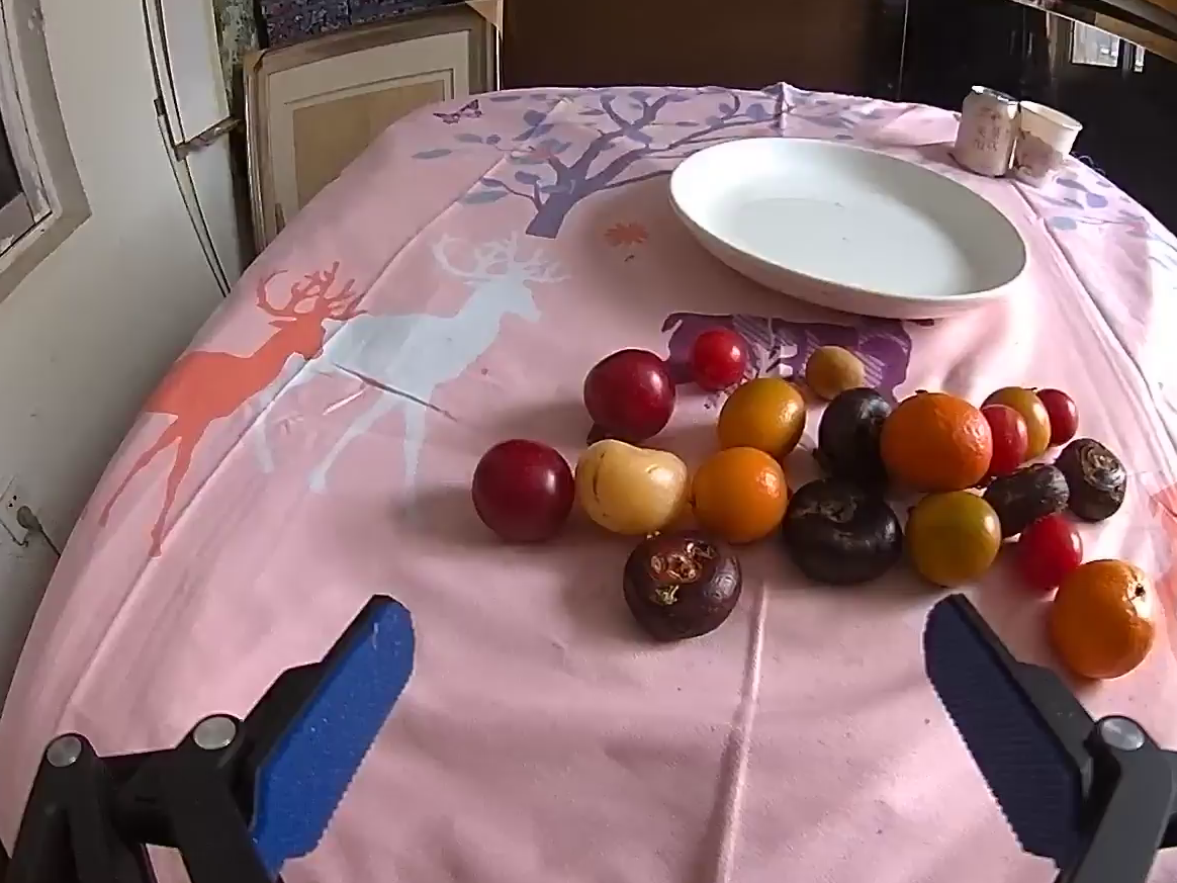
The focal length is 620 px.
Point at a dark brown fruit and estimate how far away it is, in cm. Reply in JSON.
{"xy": [684, 583], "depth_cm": 20.3}
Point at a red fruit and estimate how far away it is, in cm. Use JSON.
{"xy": [521, 481], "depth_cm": 22.0}
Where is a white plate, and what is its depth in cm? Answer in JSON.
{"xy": [840, 227], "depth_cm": 42.4}
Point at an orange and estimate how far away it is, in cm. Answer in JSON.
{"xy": [1105, 614], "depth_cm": 17.2}
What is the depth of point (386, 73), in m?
1.091
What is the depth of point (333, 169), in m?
1.181
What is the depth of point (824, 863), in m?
0.140
